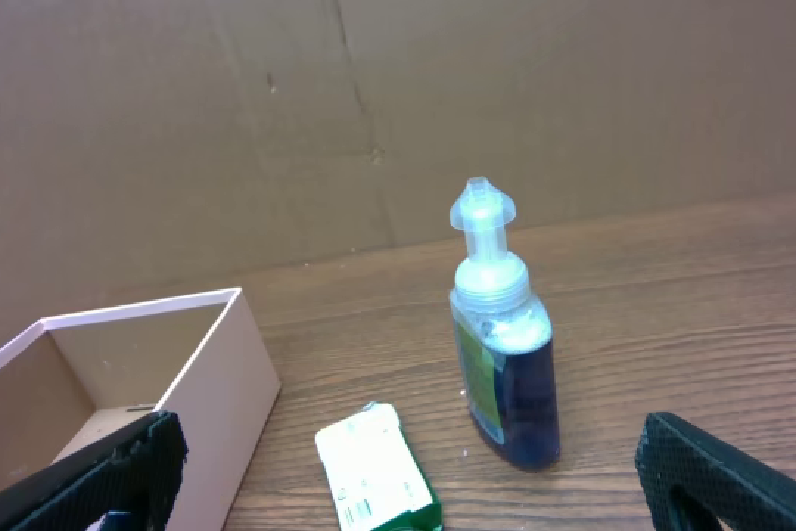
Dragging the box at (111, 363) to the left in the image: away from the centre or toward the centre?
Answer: Away from the centre
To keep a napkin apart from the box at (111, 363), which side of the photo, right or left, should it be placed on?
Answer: Right
